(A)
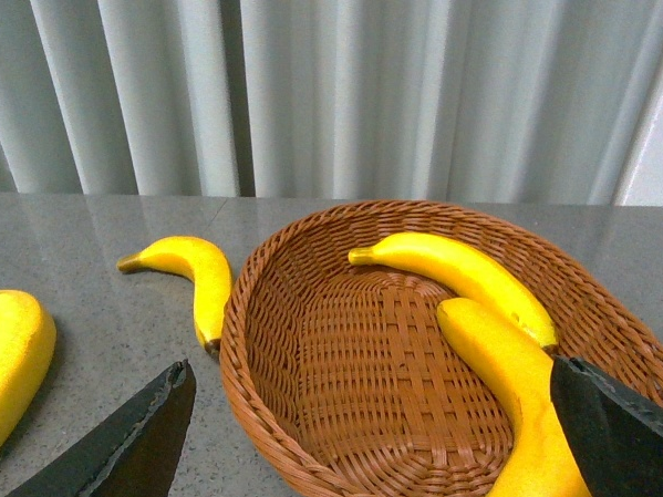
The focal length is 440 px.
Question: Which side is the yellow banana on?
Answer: right

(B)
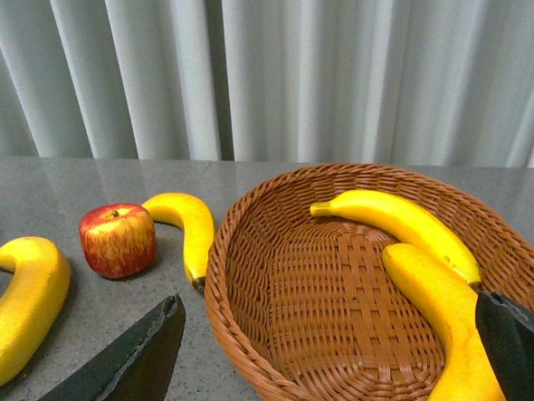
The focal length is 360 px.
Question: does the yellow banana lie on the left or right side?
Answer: left

